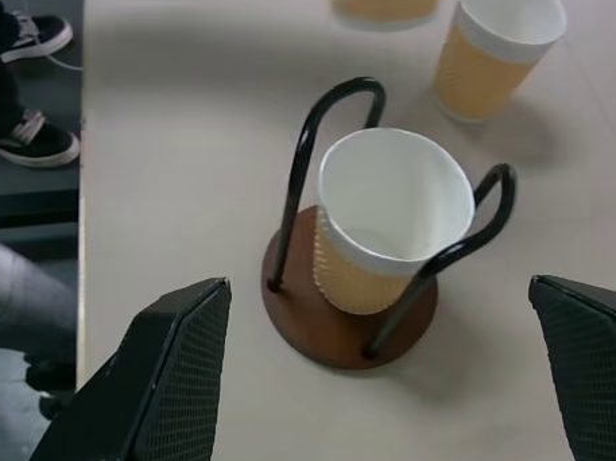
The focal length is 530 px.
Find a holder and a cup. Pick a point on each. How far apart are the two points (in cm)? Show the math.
Holder: pixel (336, 339), depth ≈ 29.0 cm
Cup: pixel (510, 19), depth ≈ 36.2 cm
Gap in the image plane ≈ 23.8 cm
Depth gap = 36.2 - 29.0 = 7.2 cm
Distance = √(gap in the image plane² + depth gap²) = √(23.8² + 7.2²) = 24.9 cm
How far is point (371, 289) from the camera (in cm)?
25.8
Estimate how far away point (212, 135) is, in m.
0.347
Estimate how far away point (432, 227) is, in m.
0.265
